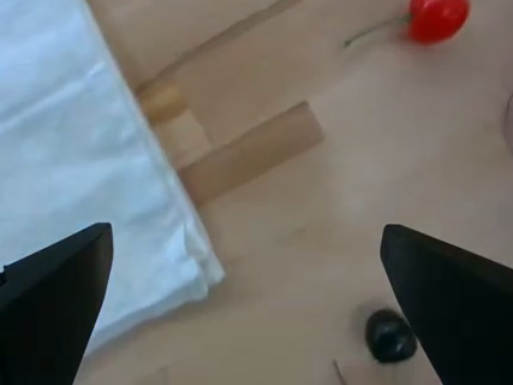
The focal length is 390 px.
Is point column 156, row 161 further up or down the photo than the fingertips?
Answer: Up.
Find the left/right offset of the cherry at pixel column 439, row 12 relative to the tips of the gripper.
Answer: Right by 8.9 cm.
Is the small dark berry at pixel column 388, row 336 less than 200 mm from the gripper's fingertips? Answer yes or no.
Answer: Yes.
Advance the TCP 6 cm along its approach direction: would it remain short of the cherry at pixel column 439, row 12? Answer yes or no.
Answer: Yes.
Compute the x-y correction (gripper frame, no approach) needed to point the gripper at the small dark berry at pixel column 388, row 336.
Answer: Right by 7.3 cm and down by 8.0 cm.
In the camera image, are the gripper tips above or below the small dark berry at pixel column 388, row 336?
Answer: Above.
